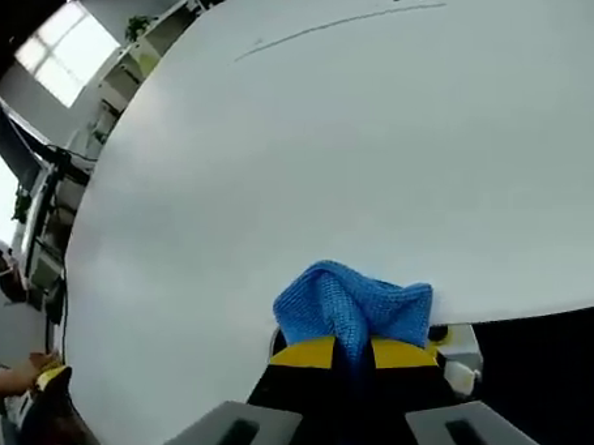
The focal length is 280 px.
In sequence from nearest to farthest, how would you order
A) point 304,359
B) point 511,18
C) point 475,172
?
point 304,359, point 475,172, point 511,18

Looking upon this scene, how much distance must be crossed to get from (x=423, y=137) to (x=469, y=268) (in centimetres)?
9.2

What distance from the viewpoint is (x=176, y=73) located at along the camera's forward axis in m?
0.49

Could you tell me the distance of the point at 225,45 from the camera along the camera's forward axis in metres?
0.43

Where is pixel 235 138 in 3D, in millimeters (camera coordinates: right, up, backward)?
(-62, 81, -257)

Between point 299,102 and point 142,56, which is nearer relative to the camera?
point 299,102

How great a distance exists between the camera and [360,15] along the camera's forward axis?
0.27 metres

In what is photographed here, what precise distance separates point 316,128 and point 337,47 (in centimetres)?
12.5

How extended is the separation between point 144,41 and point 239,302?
3.90 meters

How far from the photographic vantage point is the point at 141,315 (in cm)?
22.7

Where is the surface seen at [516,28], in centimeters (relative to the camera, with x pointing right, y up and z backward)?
(21.4, 20.2, -15.7)

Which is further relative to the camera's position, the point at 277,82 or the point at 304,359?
the point at 277,82

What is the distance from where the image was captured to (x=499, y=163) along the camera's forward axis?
0.425 feet

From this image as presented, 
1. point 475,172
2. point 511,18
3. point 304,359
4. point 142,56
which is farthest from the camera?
point 142,56

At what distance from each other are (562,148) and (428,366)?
161 mm

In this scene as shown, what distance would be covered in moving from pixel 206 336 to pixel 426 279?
15.2 cm

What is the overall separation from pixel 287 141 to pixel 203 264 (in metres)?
0.12

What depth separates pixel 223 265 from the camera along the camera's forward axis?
19.8 centimetres

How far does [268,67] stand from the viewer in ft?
0.97

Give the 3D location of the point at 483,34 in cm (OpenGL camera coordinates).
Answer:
(17.3, 18.5, -17.3)

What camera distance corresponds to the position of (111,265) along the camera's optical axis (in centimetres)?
29.4

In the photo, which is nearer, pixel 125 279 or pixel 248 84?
pixel 125 279

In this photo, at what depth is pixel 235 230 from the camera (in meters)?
0.21
